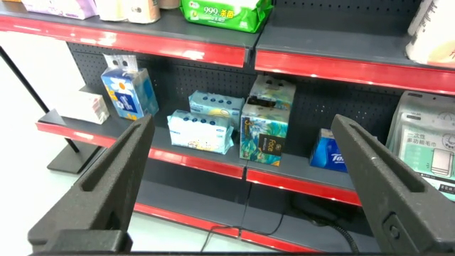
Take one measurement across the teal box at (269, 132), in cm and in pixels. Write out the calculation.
Actual size ~ 12.6 cm
Endpoints: (241, 127), (285, 136)
Size in the image = sqrt((285 - 241)**2 + (136 - 127)**2) = 45 px
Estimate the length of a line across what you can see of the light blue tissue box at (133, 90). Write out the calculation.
Actual size ~ 15.0 cm
Endpoints: (111, 98), (152, 85)
Size in the image = sqrt((152 - 111)**2 + (98 - 85)**2) = 43 px
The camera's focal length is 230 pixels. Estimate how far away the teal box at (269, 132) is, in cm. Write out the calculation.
Depth = focal length * actual size / size in the image = 230 * 12.6 / 45 = 64.4 cm
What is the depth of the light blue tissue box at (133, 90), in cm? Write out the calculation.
Depth = focal length * actual size / size in the image = 230 * 15.0 / 43 = 80.2 cm
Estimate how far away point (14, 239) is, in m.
1.051
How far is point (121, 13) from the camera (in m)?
0.554
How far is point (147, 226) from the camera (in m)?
1.036
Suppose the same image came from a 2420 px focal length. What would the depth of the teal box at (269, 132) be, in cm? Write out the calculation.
Depth = focal length * actual size / size in the image = 2420 * 12.6 / 45 = 677.6 cm
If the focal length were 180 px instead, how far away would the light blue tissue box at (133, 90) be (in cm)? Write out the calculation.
Depth = focal length * actual size / size in the image = 180 * 15.0 / 43 = 62.8 cm
